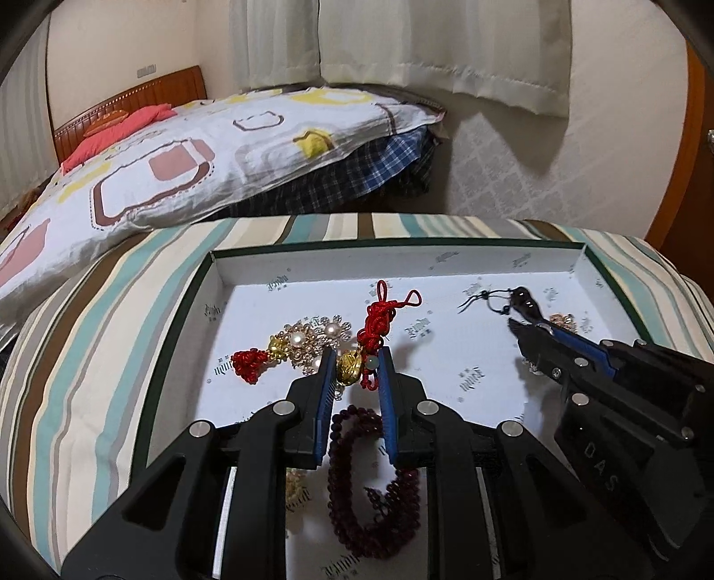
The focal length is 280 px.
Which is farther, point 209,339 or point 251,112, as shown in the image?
point 251,112

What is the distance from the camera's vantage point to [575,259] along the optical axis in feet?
0.672

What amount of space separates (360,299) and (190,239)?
227 mm

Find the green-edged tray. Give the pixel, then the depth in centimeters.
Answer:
(353, 263), 20.1 centimeters

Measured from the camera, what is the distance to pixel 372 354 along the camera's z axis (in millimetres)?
120

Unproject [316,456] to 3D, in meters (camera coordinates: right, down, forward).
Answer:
(-0.011, 0.044, 0.062)

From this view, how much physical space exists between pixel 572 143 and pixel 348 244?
74.1 cm

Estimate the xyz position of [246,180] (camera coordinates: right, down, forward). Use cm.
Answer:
(-19.7, -19.2, 44.0)

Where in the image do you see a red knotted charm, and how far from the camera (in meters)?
(379,319), 0.127 meters

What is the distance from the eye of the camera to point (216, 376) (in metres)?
0.151

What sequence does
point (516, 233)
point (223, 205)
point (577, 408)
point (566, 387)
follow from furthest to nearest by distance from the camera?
point (223, 205) > point (516, 233) > point (566, 387) > point (577, 408)

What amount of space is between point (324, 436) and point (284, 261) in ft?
0.478

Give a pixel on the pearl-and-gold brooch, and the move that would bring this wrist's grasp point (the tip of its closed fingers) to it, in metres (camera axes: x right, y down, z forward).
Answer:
(308, 341), offset (-0.027, -0.004, 0.024)

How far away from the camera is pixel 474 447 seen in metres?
0.063

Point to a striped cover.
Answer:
[89, 335]

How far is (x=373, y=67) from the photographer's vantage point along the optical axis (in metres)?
0.664

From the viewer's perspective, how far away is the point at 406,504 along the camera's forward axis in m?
0.097

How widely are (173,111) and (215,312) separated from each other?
78.89 inches

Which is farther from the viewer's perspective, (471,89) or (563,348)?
(471,89)

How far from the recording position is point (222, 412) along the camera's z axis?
0.134m

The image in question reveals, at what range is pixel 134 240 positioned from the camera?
297 mm
